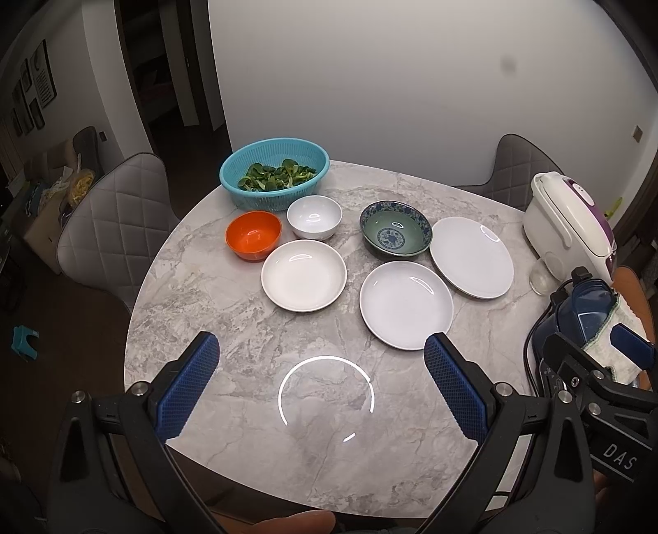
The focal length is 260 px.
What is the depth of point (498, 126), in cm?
72.6
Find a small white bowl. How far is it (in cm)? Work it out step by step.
Location: (313, 217)
Edges: (287, 214), (340, 220)
Apparent span = √((340 − 287)² + (220 − 214)²) = 53 px
True span ≈ 12.2 cm
Depth = focal length × true span ÷ apparent span = 260 × 12.2 ÷ 53 = 59.8 cm
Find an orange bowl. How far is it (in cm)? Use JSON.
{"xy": [252, 234], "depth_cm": 56.6}
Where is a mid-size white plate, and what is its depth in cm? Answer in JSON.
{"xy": [405, 303], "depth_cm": 47.3}
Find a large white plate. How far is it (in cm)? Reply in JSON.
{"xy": [471, 256], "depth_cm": 51.8}
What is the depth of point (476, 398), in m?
0.062
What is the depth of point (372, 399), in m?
0.374
